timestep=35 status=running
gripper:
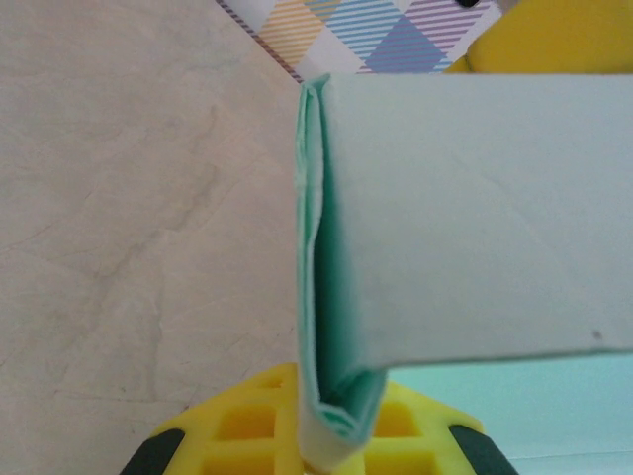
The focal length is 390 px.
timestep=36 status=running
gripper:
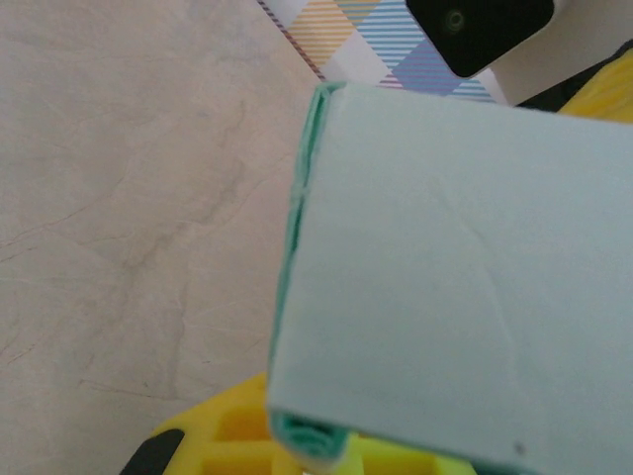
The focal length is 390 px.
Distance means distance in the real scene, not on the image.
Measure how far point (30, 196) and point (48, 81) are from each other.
Roughly 0.091 meters in a straight line.
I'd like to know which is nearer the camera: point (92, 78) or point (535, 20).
Point (535, 20), by the look of it.
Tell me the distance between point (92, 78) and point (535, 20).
That's roughly 0.262 meters.
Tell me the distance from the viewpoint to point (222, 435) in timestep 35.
0.065 meters or so.
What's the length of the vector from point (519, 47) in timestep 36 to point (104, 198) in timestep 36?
That's roughly 0.213 meters.
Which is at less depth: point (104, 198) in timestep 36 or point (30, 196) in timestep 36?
Point (30, 196) in timestep 36 is in front.
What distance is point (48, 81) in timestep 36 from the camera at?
I'd estimate 0.234 meters.
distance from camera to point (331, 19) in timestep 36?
I'd estimate 0.629 meters.
